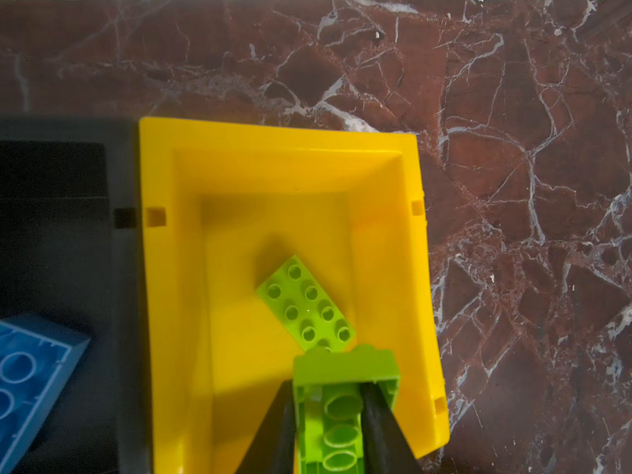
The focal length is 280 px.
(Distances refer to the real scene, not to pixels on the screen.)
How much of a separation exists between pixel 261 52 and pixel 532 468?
38.9cm

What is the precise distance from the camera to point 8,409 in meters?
0.130

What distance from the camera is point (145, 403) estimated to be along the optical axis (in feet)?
0.324

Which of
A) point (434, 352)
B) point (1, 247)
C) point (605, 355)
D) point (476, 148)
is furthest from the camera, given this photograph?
point (605, 355)

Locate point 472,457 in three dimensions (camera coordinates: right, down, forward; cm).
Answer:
(12.8, 16.8, 21.9)

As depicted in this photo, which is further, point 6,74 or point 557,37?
point 557,37

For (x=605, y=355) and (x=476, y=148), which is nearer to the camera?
(x=476, y=148)

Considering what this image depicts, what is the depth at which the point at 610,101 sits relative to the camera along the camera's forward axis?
11.83 inches

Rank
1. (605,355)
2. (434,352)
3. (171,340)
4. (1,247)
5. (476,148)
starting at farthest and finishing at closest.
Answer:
(605,355)
(476,148)
(1,247)
(434,352)
(171,340)

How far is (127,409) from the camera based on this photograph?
0.097 metres

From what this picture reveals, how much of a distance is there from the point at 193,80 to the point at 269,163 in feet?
0.340

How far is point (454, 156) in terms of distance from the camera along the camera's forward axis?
0.238 metres

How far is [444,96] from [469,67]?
0.042 m

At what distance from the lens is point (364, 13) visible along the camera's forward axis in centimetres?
22.5

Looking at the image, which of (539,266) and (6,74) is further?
(539,266)

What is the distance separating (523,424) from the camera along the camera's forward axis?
23.5 centimetres

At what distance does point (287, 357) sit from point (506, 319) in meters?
0.196

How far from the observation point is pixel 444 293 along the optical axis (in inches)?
8.83

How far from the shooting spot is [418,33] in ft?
0.780

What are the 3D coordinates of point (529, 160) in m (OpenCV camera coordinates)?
(0.207, -0.070, 0.261)

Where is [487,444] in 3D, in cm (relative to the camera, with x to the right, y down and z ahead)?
(14.2, 16.1, 22.4)

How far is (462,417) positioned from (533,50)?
1.102 ft

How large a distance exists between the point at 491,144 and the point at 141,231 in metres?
0.280
